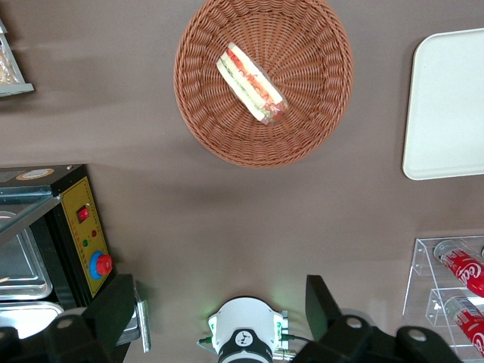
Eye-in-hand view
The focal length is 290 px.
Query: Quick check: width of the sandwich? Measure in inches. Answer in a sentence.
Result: It's about 2.0 inches across.
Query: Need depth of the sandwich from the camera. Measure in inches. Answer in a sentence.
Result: It's about 17.5 inches away.
